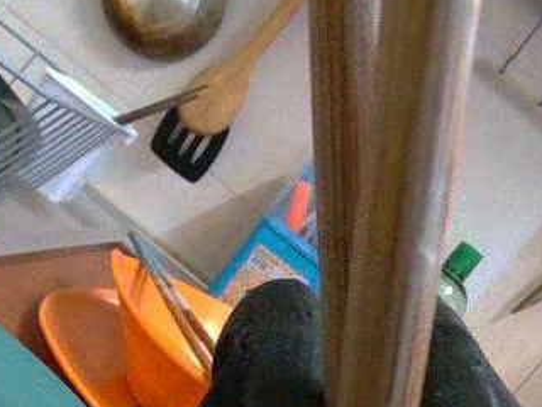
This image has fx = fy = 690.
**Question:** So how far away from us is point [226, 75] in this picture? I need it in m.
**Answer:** That's 0.762 metres.

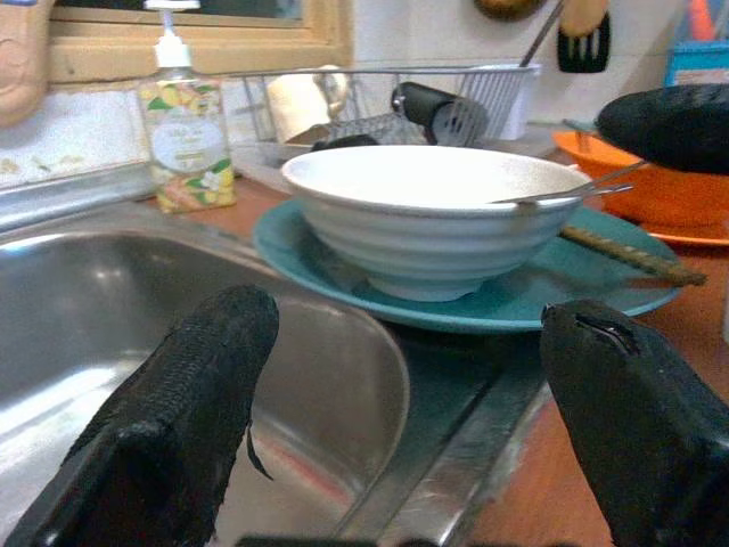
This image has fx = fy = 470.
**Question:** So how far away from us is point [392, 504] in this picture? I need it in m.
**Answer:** That's 0.147 metres.

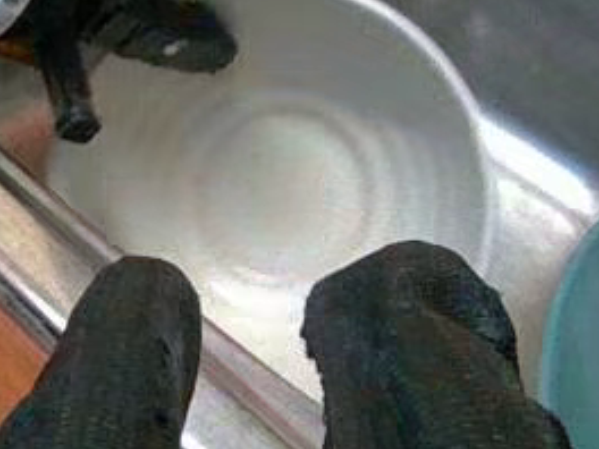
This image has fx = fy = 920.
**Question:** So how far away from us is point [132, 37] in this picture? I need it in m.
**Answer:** That's 0.297 metres.

